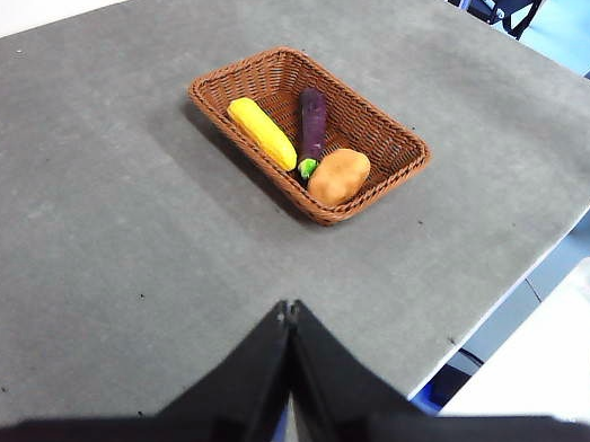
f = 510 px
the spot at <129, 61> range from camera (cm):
77.7
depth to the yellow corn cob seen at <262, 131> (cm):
64.1
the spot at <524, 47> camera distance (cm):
94.6
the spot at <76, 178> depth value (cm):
62.1
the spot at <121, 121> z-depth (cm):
69.4
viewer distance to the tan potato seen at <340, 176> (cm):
60.2
